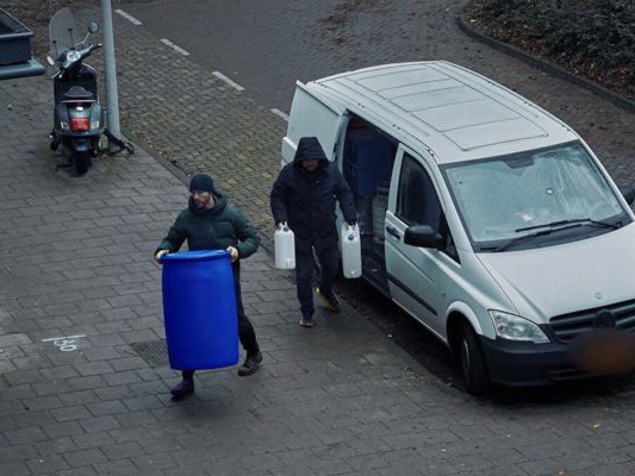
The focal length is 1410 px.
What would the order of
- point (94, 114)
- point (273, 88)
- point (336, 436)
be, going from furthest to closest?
point (273, 88) → point (94, 114) → point (336, 436)

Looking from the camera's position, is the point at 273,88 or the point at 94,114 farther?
the point at 273,88

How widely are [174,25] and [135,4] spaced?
1.51 metres

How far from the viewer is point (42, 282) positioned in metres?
12.8

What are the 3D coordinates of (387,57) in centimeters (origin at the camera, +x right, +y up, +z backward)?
(99, 254, -1991)

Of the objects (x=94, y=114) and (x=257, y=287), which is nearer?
(x=257, y=287)

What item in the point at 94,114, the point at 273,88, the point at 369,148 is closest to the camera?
the point at 369,148

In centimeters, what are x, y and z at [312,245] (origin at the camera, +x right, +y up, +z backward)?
(-4, -7, -1194)

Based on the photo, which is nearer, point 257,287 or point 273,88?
point 257,287

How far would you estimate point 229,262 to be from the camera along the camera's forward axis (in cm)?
1012

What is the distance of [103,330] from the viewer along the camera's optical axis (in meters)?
11.8

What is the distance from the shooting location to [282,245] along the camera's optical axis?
37.7 ft

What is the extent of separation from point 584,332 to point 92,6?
13826 mm

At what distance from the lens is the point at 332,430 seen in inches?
396

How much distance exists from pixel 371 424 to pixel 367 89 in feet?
12.4

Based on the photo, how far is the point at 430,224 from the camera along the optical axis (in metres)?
11.5

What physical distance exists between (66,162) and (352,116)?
465 cm

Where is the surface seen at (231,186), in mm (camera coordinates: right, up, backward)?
(-934, 564, -15389)

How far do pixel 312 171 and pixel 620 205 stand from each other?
2522 millimetres

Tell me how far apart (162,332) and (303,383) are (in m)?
1.50

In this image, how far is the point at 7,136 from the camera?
16792mm

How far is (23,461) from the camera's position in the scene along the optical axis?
949 cm

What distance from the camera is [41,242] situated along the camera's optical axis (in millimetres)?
13731
